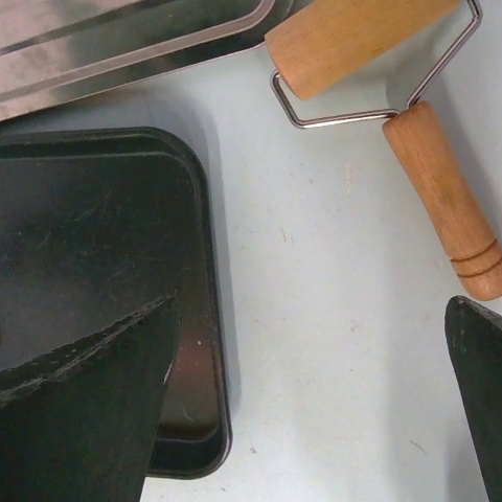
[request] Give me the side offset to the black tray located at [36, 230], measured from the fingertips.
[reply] Left 19.4 cm.
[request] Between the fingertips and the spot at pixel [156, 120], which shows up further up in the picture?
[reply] The spot at pixel [156, 120].
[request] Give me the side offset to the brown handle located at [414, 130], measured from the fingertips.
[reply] Right 5.4 cm.
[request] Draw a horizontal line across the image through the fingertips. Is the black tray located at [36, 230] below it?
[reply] No.
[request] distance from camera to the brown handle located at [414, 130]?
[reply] 23.3 cm.
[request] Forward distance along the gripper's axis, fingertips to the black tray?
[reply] 13.0 cm.
